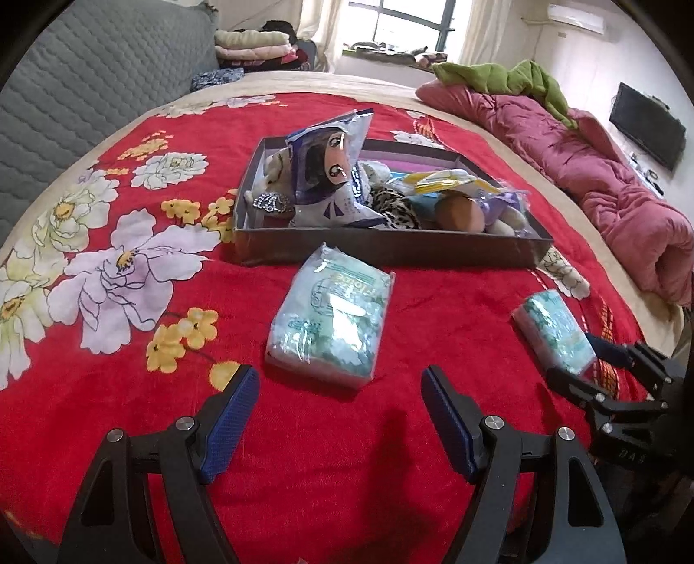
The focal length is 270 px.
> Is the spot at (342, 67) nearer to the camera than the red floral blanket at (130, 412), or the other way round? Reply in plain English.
The red floral blanket at (130, 412) is closest.
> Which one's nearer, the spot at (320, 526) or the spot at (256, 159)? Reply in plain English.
The spot at (320, 526) is nearer the lens.
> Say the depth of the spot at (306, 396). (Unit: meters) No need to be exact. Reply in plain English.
0.13 m.
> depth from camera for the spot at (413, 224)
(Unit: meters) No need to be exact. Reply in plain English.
That's 0.19 m.
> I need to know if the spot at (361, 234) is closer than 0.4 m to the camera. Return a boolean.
true
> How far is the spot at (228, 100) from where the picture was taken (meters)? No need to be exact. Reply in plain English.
The spot at (228, 100) sits about 0.48 m away.
